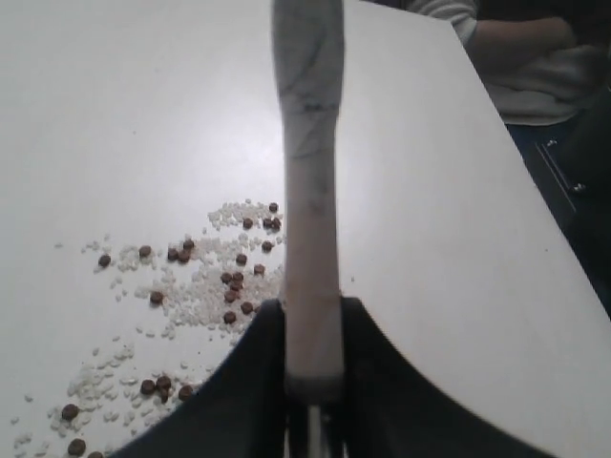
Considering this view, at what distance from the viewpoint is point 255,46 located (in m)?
0.59

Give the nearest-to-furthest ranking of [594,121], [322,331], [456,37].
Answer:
[322,331] < [594,121] < [456,37]

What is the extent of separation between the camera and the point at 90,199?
1.129ft

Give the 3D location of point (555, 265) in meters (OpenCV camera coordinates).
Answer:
(0.212, 0.049, 0.400)

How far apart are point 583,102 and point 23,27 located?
107.1cm

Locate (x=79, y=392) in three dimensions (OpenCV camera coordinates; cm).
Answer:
(-11.6, 9.6, 24.5)

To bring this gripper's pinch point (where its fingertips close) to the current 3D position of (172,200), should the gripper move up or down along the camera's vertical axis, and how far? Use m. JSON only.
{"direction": "up", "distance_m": 0.037}

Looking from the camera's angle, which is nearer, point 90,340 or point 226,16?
point 90,340

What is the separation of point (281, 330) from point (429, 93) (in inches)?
21.59

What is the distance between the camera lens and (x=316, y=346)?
0.280 feet

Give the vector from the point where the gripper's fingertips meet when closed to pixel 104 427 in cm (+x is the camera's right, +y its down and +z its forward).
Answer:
(-10.1, 7.8, 11.6)

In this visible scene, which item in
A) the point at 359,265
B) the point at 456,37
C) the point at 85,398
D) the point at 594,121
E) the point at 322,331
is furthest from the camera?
the point at 456,37

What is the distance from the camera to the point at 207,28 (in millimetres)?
595

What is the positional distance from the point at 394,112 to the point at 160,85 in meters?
0.26

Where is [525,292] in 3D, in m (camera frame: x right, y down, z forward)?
(0.173, 0.066, 0.369)

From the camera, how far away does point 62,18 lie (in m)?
0.53

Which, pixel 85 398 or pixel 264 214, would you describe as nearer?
pixel 85 398

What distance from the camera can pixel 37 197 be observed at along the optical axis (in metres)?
0.34

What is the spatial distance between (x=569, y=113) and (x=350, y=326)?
113.4 centimetres

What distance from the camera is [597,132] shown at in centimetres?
43.6

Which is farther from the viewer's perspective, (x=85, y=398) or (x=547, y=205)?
(x=547, y=205)

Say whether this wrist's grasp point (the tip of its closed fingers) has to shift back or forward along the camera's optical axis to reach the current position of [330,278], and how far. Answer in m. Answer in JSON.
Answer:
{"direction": "back", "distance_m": 0.031}

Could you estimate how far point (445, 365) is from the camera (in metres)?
0.30

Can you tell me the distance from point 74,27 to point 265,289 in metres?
0.40

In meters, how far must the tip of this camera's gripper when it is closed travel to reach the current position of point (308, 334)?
0.04

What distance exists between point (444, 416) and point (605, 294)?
0.40 m

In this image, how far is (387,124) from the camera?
1.688 ft
